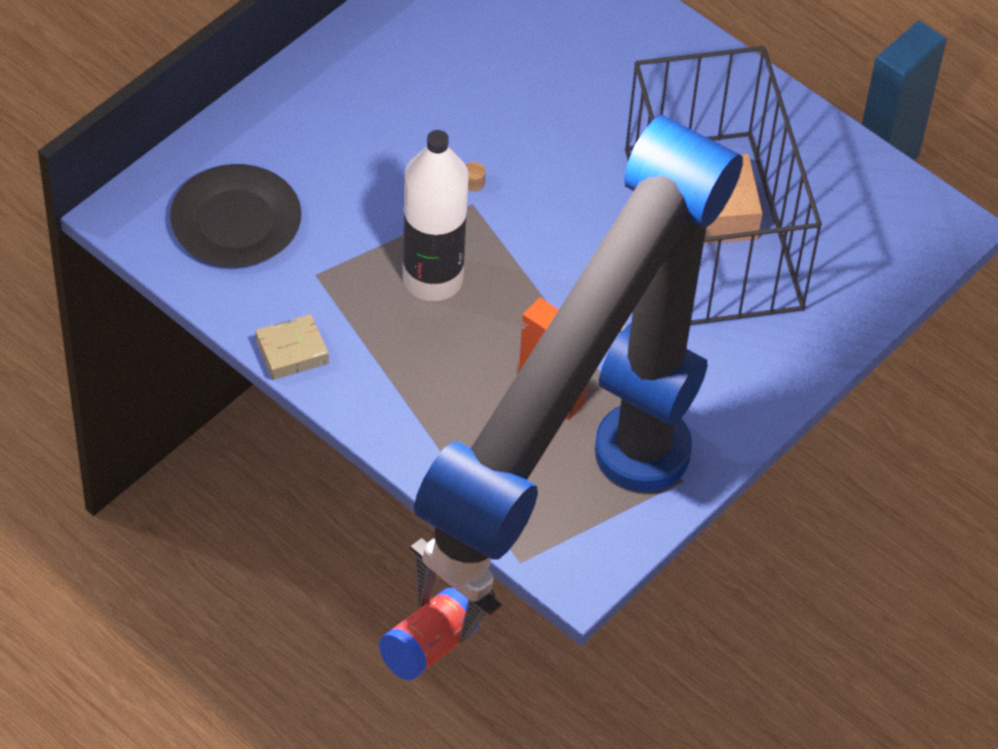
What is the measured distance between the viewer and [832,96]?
5.652 meters

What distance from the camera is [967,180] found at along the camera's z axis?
5.545 m

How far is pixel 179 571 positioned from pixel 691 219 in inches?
62.51

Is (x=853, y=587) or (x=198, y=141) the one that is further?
(x=853, y=587)

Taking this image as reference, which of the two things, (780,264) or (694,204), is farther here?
(780,264)

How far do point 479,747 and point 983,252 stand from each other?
1.139 metres

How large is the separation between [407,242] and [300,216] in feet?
0.712

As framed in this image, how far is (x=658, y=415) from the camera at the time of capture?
4.029 meters

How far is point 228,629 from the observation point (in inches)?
194.21

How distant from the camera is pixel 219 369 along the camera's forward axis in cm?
508.6

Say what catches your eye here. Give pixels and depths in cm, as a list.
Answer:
- cylinder (476, 176): 445.3 cm

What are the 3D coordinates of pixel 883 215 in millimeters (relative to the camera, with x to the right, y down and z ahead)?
(569, -236, 4476)

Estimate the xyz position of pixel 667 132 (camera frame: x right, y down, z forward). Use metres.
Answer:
(0.205, -0.295, 3.690)

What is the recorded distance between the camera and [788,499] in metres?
5.122

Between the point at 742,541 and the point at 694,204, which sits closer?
the point at 694,204

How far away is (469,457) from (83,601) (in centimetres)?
155.6

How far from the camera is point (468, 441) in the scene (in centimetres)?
421.2

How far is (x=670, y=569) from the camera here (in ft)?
16.513
